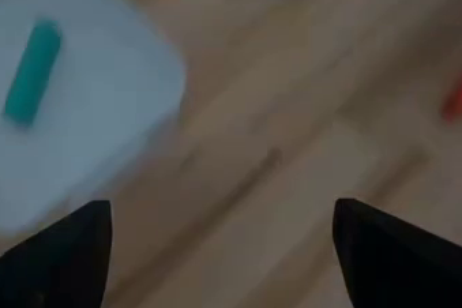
Measure the teal block near (29, 73) for me, longest side. A rough figure will do.
Best guess, 0.06 m.
What width must the gripper clear to close on the teal block near (29, 73)? A rough figure will do.
About 0.02 m.
